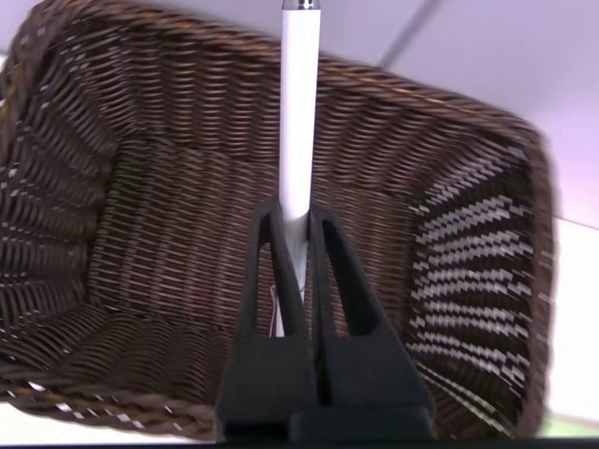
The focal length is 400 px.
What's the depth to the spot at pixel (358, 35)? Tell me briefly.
About 0.211 m.
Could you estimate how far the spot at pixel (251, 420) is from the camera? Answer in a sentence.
It's roughly 0.067 m from the lens.
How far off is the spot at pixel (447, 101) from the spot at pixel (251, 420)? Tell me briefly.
Approximately 0.222 m.
